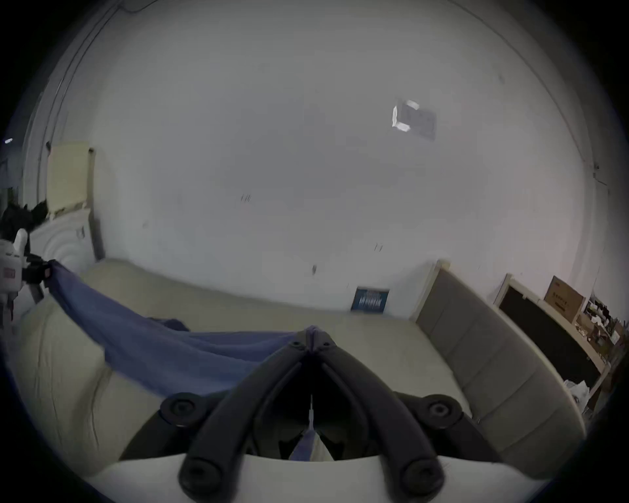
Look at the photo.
**Question:** Tell me how far into the scene point <408, 145> sits, measured from the camera. Answer in centimeters.
**Answer:** 65.9cm

**Question:** Tell me how far into the scene point <291, 135> sits, measured from the camera. Answer in centimeters.
**Answer:** 64.3cm

**Question:** Tell me how far into the scene point <354, 344> sits, measured from the camera. Answer in centimeters.
**Answer:** 63.9cm

**Question:** Tell me how far into the scene point <372, 106> sits, measured from the camera. Answer in centimeters.
**Answer:** 59.9cm

